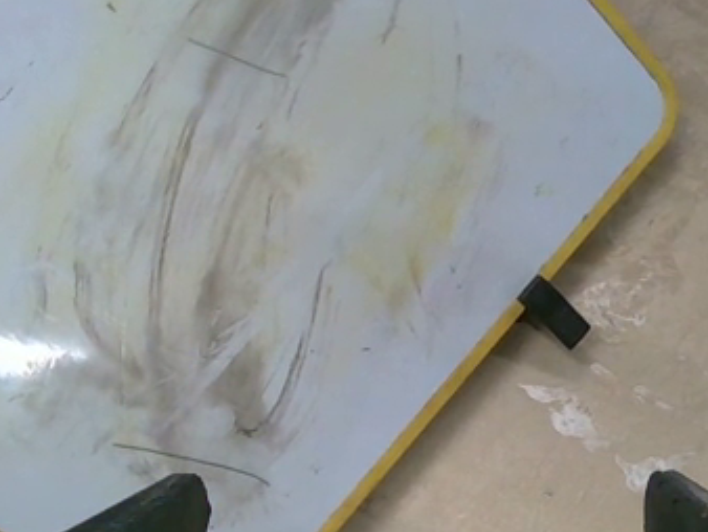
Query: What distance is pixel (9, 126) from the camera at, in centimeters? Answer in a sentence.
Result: Pixel (9, 126) appears at a camera distance of 28.4 centimeters.
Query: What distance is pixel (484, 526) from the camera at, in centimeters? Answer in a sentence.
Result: Pixel (484, 526) appears at a camera distance of 31.5 centimeters.
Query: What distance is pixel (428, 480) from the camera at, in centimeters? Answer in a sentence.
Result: Pixel (428, 480) appears at a camera distance of 32.8 centimeters.
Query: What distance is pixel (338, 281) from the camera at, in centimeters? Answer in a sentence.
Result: Pixel (338, 281) appears at a camera distance of 30.5 centimeters.
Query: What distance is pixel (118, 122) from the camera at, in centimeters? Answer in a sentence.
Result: Pixel (118, 122) appears at a camera distance of 29.0 centimeters.
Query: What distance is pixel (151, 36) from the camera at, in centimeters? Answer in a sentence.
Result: Pixel (151, 36) appears at a camera distance of 29.2 centimeters.
